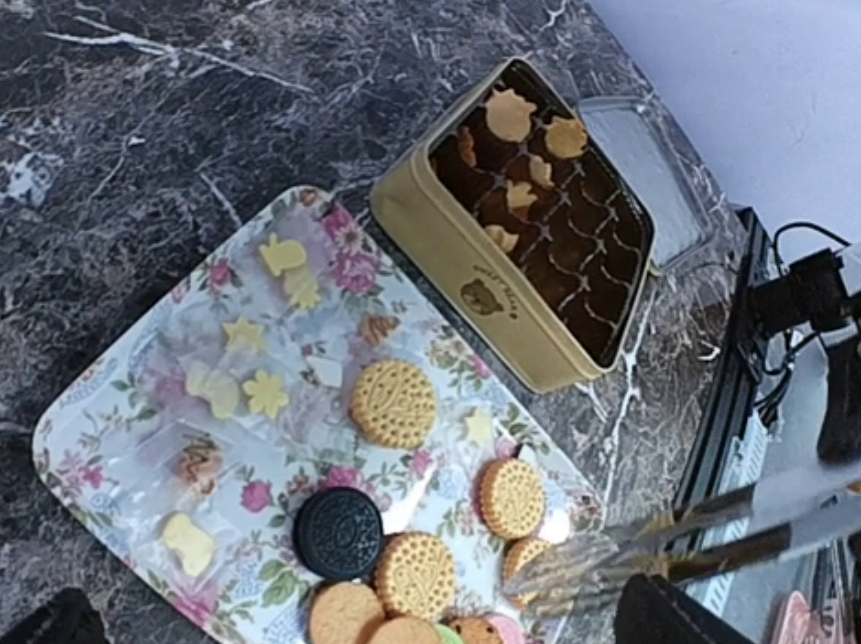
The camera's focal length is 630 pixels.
The horizontal direction the flowered tray at (132,450) must move in the image to reach the gold tin at (422,213) is right.
If the robot picked up the flowered tray at (132,450), it would carry it to the golden cookie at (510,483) by moving it to the right in the frame.
Considering only the image's vertical axis, the way the gold tin at (422,213) lies from the golden cookie is up.
